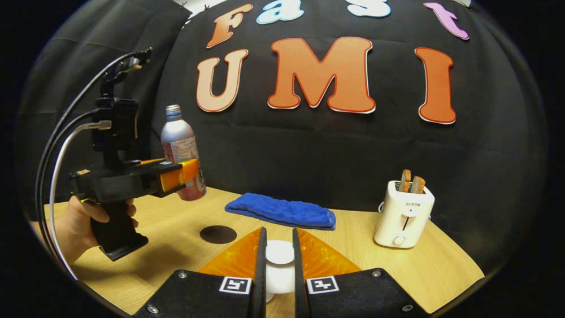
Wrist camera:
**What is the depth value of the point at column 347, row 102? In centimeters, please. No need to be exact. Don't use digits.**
Fifty-five centimetres

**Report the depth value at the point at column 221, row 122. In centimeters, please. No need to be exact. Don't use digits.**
Seventy-six centimetres

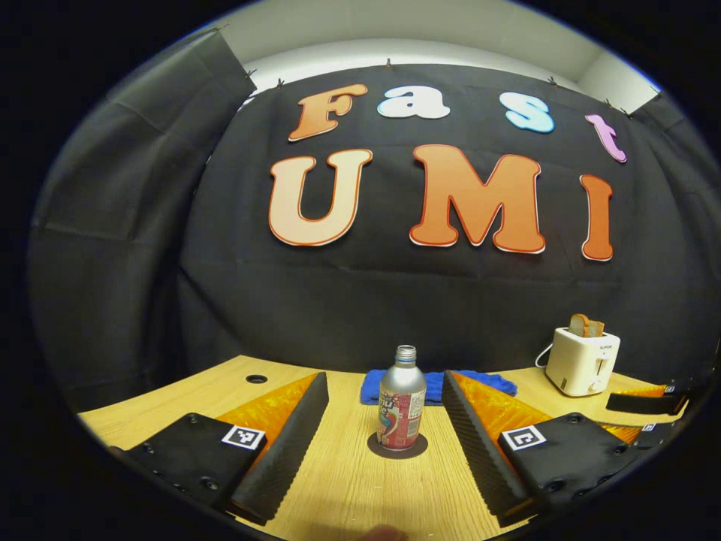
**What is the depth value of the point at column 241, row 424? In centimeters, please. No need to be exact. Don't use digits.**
Seven centimetres

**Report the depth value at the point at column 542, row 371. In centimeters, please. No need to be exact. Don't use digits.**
Fifty-one centimetres

